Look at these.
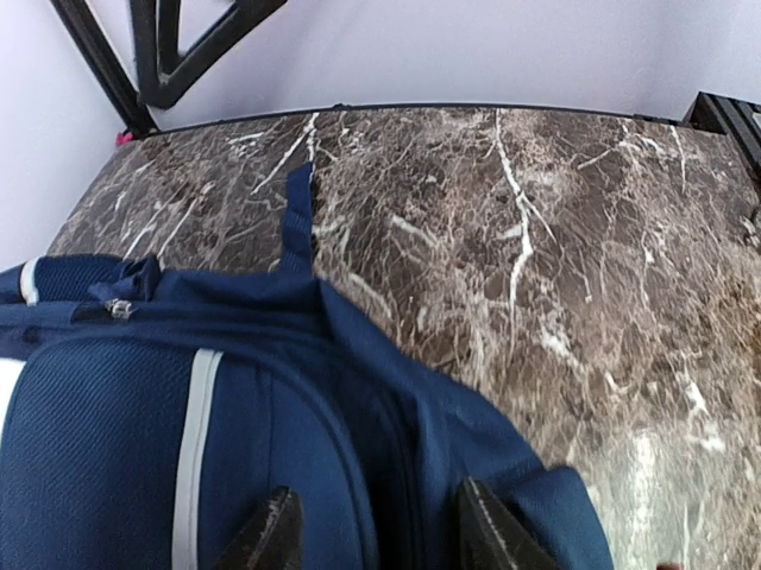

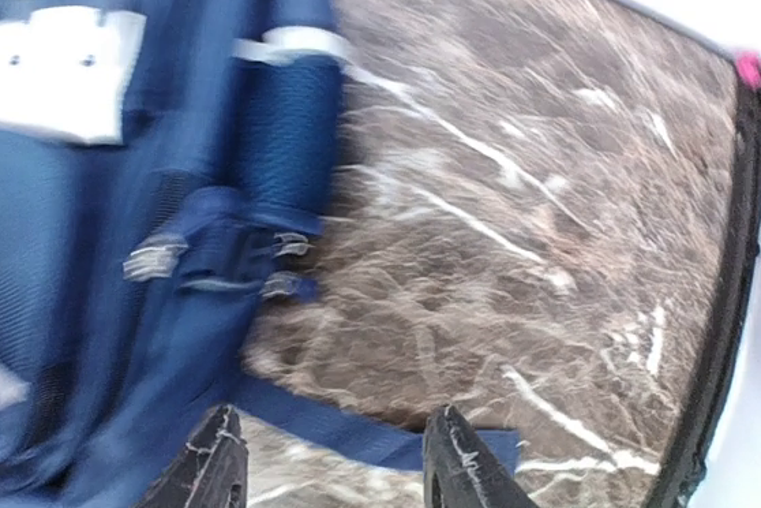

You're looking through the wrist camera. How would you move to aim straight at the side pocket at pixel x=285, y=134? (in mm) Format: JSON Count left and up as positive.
{"left_mm": 21, "up_mm": 27}
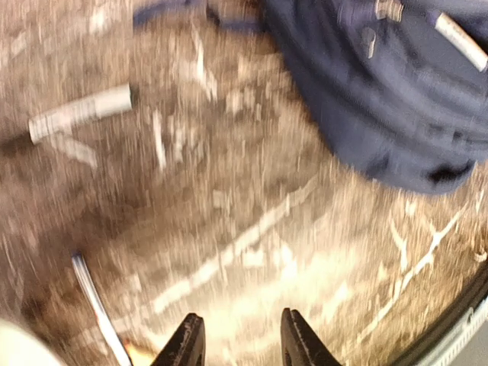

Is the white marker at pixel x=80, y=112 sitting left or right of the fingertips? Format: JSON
{"estimate": "left"}
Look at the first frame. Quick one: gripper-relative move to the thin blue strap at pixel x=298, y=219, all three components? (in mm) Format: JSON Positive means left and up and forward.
{"left_mm": 57, "up_mm": 13, "forward_mm": 227}
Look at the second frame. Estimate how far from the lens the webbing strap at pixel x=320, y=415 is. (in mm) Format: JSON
{"estimate_mm": 222}
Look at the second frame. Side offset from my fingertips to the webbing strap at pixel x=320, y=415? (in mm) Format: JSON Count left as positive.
{"left_mm": 8}
